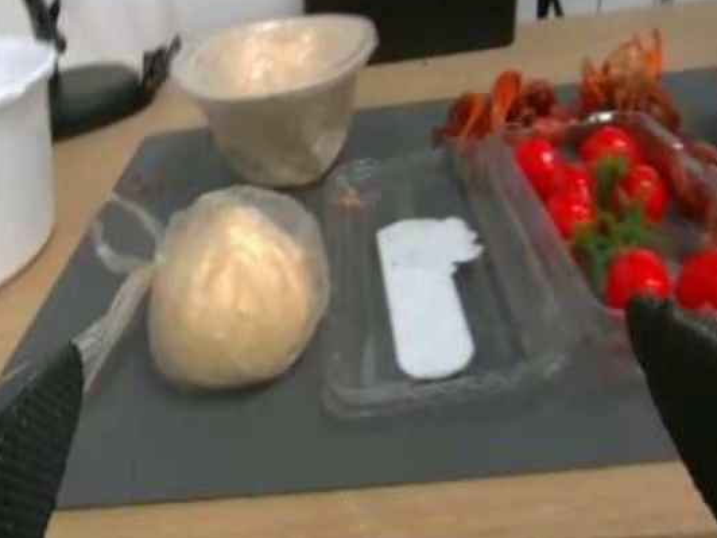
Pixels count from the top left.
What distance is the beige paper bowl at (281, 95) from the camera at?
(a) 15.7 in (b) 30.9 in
a
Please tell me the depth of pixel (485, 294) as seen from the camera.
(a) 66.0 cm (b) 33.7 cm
b
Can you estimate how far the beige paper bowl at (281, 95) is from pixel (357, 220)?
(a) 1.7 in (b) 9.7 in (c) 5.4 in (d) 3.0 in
d
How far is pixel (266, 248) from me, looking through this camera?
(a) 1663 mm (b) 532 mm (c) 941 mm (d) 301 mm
d
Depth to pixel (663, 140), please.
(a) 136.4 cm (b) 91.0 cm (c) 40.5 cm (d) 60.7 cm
c
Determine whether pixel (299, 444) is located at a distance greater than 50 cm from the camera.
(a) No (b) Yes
a
